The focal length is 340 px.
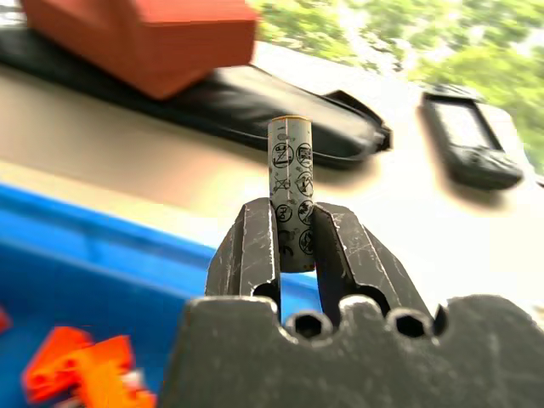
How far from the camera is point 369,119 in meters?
0.361

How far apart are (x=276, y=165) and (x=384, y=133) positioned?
11.32 inches

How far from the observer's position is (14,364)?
19.1cm

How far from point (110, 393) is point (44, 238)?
117 mm

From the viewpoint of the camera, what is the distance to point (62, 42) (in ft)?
1.099

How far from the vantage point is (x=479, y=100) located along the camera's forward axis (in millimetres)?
388

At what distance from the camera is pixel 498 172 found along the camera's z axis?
0.316 m

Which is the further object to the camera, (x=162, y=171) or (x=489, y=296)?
(x=162, y=171)

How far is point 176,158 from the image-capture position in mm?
307

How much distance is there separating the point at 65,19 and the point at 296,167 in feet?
1.083

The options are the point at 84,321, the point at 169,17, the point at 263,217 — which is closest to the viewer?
the point at 263,217

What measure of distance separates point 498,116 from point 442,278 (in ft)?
0.780

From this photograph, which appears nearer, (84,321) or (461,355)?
(461,355)

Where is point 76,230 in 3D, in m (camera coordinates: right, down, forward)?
(-0.132, 0.018, 0.229)

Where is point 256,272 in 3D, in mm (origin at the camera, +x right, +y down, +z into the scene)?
(-2, 13, 62)

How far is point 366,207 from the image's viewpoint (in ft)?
0.993

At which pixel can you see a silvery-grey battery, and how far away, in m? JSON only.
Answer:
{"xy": [291, 171], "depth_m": 0.099}

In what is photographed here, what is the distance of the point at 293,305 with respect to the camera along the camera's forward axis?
0.708 ft
